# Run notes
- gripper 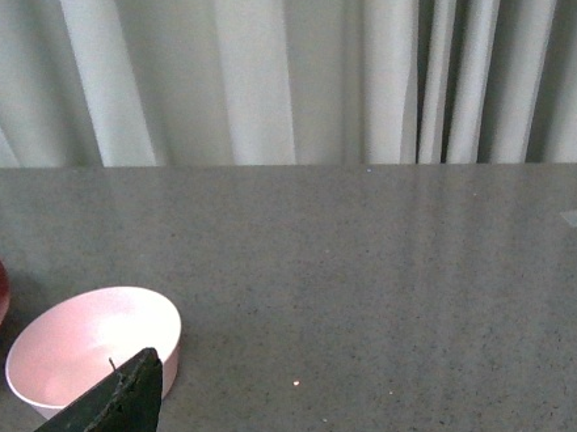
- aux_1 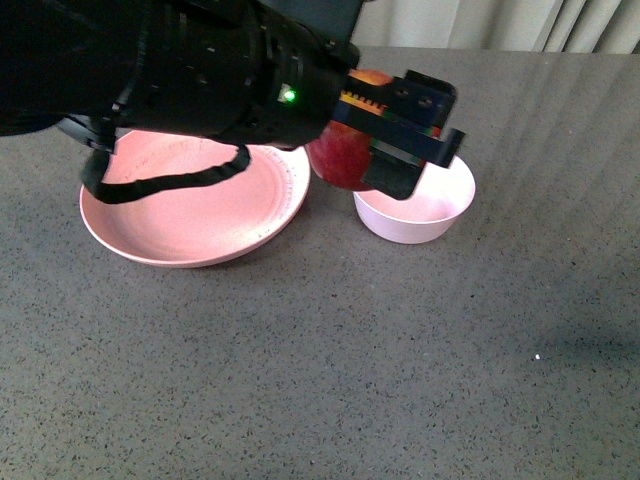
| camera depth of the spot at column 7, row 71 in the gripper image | 68.2 centimetres. |
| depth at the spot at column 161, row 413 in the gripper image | 36.7 centimetres. |
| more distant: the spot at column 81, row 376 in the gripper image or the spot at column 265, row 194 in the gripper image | The spot at column 265, row 194 in the gripper image. |
